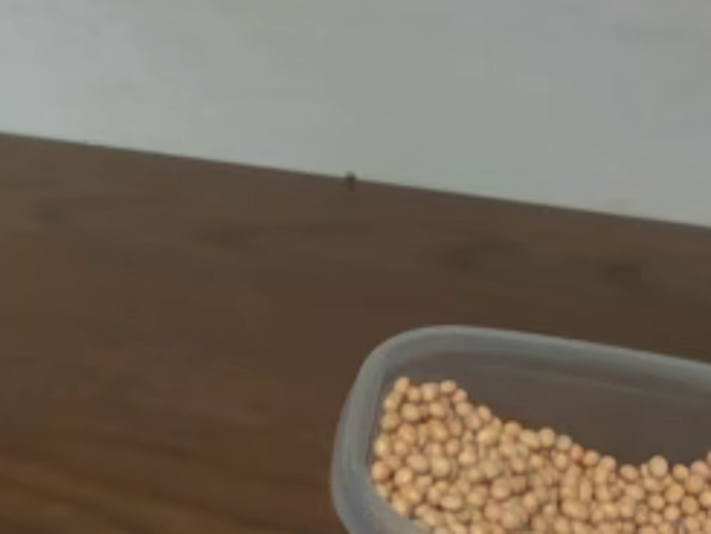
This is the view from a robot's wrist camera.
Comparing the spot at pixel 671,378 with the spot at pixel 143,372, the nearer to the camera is the spot at pixel 671,378.
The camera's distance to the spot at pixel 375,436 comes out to two hundred ninety-three millimetres.
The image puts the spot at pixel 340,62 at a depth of five hundred ninety-three millimetres.
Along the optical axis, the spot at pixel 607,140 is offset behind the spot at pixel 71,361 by one hundred seventy-seven millimetres.
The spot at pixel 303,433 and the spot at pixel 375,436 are one hundred six millimetres apart.
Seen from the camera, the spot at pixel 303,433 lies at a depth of three hundred ninety-three millimetres.
